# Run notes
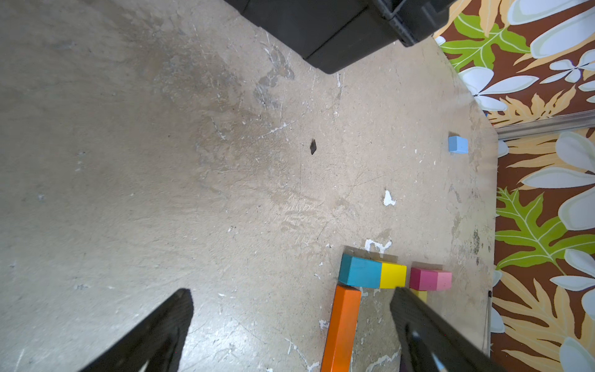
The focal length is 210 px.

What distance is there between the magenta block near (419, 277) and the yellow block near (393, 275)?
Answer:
About 75 millimetres
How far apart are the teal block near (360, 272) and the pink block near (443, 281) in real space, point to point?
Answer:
About 229 millimetres
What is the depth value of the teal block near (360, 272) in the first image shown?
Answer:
About 244 millimetres
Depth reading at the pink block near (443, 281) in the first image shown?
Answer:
About 366 millimetres
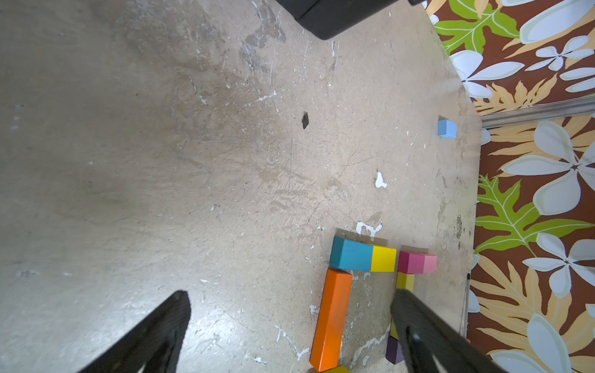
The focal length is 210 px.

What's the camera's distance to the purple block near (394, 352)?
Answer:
About 315 millimetres
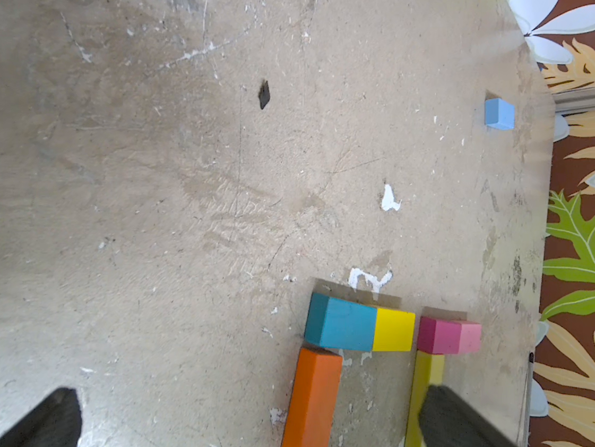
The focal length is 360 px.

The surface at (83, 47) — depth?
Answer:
About 132 millimetres
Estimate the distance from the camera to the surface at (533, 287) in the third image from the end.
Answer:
About 565 millimetres
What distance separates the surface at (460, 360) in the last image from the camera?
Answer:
About 439 millimetres
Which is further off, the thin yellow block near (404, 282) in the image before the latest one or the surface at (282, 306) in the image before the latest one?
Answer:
The thin yellow block near (404, 282) in the image before the latest one
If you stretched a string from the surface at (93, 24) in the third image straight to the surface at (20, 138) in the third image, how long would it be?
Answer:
About 53 millimetres
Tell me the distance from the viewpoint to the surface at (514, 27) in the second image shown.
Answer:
About 434 millimetres
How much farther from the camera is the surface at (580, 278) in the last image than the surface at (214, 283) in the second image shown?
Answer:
573 millimetres
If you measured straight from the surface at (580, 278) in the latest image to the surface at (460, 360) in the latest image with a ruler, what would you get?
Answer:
About 446 millimetres
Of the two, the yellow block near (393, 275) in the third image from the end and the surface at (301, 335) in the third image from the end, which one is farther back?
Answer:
The yellow block near (393, 275) in the third image from the end
